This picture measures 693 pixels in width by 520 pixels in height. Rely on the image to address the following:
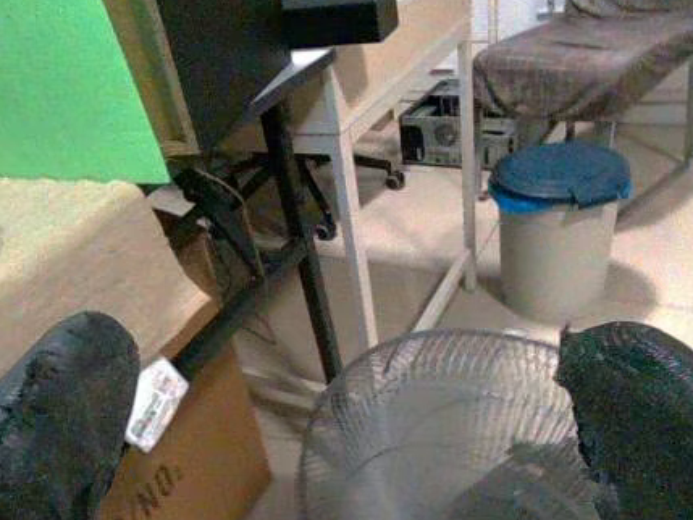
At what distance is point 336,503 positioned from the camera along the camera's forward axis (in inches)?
23.70

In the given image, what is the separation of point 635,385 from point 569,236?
115.0 cm

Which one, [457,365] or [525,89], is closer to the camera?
[457,365]

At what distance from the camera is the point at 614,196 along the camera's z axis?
3.699ft

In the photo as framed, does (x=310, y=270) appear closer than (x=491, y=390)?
No

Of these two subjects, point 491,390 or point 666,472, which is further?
point 491,390

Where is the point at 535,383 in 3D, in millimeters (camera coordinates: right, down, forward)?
(157, 104, 553)

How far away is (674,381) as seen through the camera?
77mm

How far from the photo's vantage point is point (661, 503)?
7.7 cm

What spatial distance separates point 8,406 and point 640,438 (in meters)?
0.073

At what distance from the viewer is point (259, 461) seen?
100.6 centimetres

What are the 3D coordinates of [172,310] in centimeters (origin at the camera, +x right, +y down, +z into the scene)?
(-13.6, 4.0, 50.2)

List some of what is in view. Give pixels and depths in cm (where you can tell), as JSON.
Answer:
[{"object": "blue-lidded bin", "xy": [564, 212], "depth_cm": 114.5}, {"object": "black-legged desk", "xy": [306, 257], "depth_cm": 83.8}, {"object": "grey chair", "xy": [598, 46]}, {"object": "cardboard box", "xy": [180, 465], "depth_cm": 83.0}]

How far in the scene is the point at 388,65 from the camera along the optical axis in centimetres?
90.4

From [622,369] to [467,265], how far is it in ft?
4.295

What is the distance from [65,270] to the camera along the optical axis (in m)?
0.429

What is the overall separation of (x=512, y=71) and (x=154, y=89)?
1.127m

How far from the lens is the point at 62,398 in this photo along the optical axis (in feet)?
0.238
